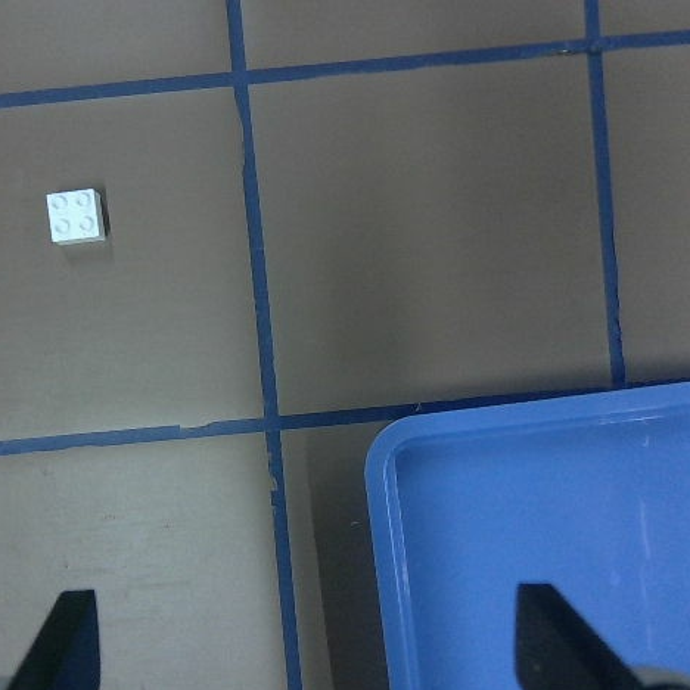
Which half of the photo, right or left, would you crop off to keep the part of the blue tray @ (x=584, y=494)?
Left.

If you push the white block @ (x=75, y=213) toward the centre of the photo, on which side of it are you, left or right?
Left.

